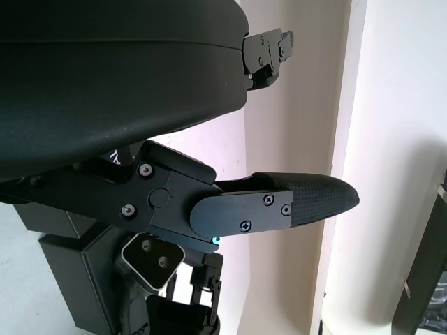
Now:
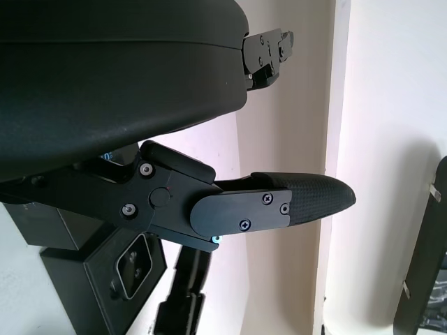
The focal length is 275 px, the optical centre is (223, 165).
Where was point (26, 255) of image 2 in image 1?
[26, 241]
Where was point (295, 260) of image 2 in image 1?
[296, 256]
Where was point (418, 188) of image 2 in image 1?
[425, 188]
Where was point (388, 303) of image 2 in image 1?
[388, 302]
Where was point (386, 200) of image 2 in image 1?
[392, 199]
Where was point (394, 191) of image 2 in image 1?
[400, 191]
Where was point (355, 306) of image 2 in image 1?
[354, 304]
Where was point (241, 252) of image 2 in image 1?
[242, 246]
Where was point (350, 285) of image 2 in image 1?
[350, 283]
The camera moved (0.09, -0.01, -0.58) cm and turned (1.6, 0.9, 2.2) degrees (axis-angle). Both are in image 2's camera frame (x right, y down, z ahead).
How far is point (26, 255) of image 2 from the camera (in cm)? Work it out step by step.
In image 1: (26, 241)
Lens distortion: small
With the camera's turn undone = (26, 241) rotated by (-1.6, -0.9, -2.2) degrees = (21, 258)
Shift in x = 21 - 26 = -5 px, too small to triangulate
Depth by eye ≈ 15.0 cm
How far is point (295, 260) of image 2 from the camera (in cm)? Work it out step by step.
In image 1: (296, 256)
Lens distortion: small
With the camera's turn undone = (296, 256) rotated by (-1.6, -0.9, -2.2) degrees = (296, 261)
Shift in x = 296 - 295 = 1 px, too small to triangulate
Depth by eye ≈ 85.0 cm
